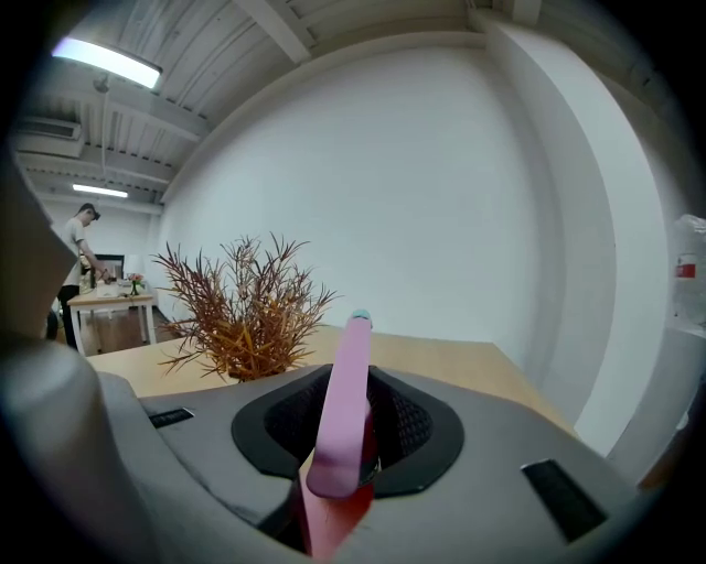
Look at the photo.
How far would I have to move to get from the spot at 313,148 to the spot at 445,354 in a straight line?
(a) 212.2 cm
(b) 99.4 cm
Answer: b
How far would I have to move to get from the spot at 469,174 to the spot at 393,188 in a straight line?
(a) 11.4 cm
(b) 32.4 cm
(c) 54.5 cm
(d) 19.2 cm
Answer: b
How far would I have to move to get from the spot at 450,264 to the spot at 487,369 in a straight line?
(a) 7.8 cm
(b) 17.1 cm
(c) 37.3 cm
(d) 81.5 cm
Answer: c
what is distance of the spot at 393,188 to the camera
(a) 29.9 cm
(b) 14.9 cm
(c) 59.8 cm
(d) 119.7 cm
Answer: c
Farther one, the spot at 313,148 or the spot at 445,354?
(a) the spot at 445,354
(b) the spot at 313,148
Answer: b
